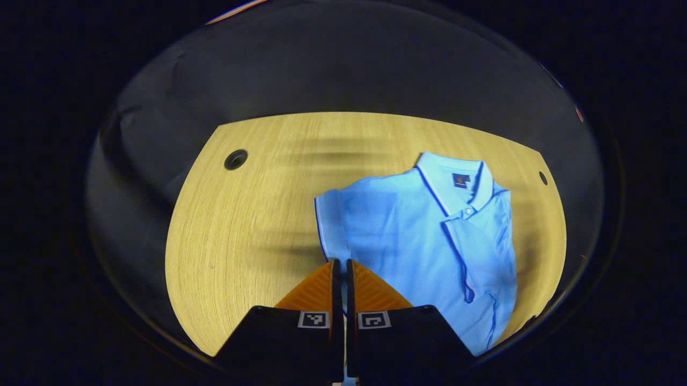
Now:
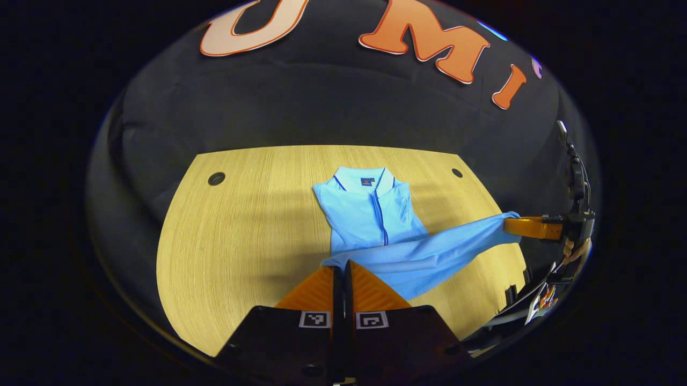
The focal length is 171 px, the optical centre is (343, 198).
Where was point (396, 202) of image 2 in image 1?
[495, 220]
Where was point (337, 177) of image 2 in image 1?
[421, 168]
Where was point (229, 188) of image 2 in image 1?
[251, 174]
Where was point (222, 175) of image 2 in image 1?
[244, 153]
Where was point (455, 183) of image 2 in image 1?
[543, 190]
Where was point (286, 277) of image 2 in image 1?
hidden
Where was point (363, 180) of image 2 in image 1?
[455, 177]
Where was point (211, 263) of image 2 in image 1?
[223, 289]
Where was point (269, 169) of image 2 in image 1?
[313, 145]
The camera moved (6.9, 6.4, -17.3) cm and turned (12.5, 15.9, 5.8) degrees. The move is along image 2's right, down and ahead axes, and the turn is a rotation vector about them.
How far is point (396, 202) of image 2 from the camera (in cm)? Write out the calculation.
Same point in image 1: (495, 220)
Lens distortion: too large to triangulate
Depth ≈ 44.9 cm
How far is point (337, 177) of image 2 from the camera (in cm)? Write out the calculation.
Same point in image 1: (421, 168)
Lens distortion: too large to triangulate
Depth ≈ 48.5 cm
